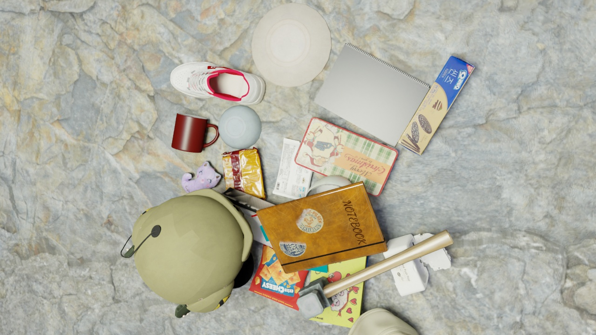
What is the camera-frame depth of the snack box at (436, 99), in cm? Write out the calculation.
Edge pixels: (463, 60), (408, 149)
Real span parallel to the image plane ≈ 21.8 cm
Span in pixels = √((463 - 408)² + (149 - 60)²) = 105 px
Focal length ≈ 430 px
Distance from the camera = focal length × real span / span in pixels = 430 × 21.8 / 105 = 89.3 cm
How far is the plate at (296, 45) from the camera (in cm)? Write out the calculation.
Edge pixels: (291, 3), (291, 87)
Real span parallel to the image plane ≈ 19.1 cm
Span in pixels = 87 - 3 = 84 px
Distance from the camera = focal length × real span / span in pixels = 430 × 19.1 / 84 = 97.8 cm
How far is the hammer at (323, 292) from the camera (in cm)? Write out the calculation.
Edge pixels: (298, 308), (446, 230)
Real span parallel to the image plane ≈ 32.9 cm
Span in pixels = √((446 - 298)² + (308 - 230)²) = 167 px
Distance from the camera = focal length × real span / span in pixels = 430 × 32.9 / 167 = 84.7 cm
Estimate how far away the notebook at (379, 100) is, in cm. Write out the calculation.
Edge pixels: (329, 70), (412, 116)
Real span parallel to the image plane ≈ 20.8 cm
Span in pixels = √((412 - 329)² + (116 - 70)²) = 95 px
Distance from the camera = focal length × real span / span in pixels = 430 × 20.8 / 95 = 94.1 cm
